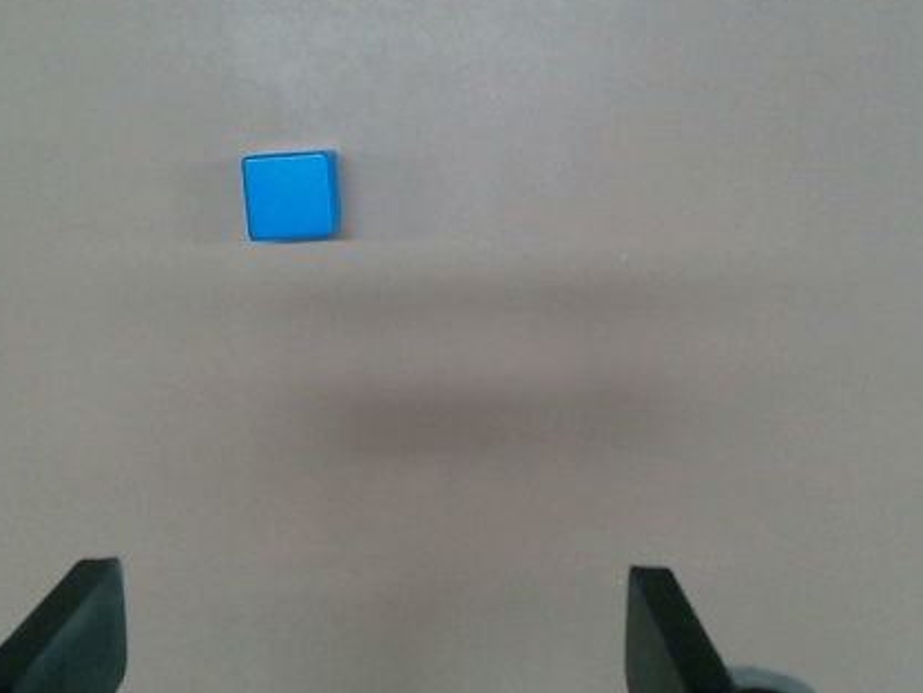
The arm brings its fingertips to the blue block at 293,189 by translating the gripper 71 mm to the left, 68 mm up and 347 mm forward.
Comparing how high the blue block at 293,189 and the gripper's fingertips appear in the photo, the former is higher.
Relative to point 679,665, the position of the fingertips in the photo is higher.
